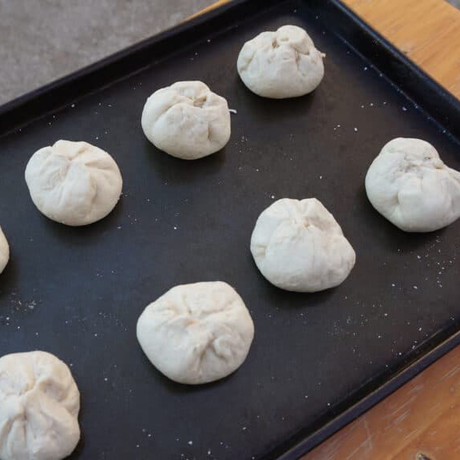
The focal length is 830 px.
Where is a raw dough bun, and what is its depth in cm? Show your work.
Location: (196, 332)
Edge pixels: (138, 341), (254, 323)
Apparent size = √((254 - 138)² + (341 - 323)²) = 117 px
Real size ≈ 6.8 cm
Distance from the camera = focal length · real size / apparent size = 830 · 6.8 / 117 = 48.2 cm
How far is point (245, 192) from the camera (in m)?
0.554
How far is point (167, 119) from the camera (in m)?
0.545
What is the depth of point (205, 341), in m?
0.476
